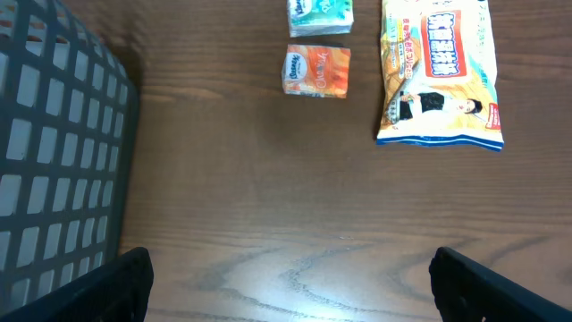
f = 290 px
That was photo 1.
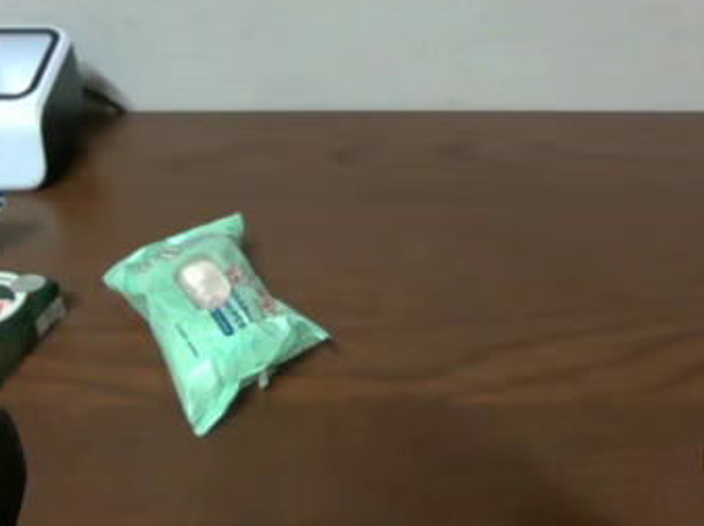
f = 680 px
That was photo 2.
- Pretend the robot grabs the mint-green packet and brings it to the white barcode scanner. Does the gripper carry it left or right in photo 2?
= left
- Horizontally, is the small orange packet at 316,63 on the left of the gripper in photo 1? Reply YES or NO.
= NO
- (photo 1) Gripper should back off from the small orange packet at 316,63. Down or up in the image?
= down
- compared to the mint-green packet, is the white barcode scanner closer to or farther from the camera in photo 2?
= farther
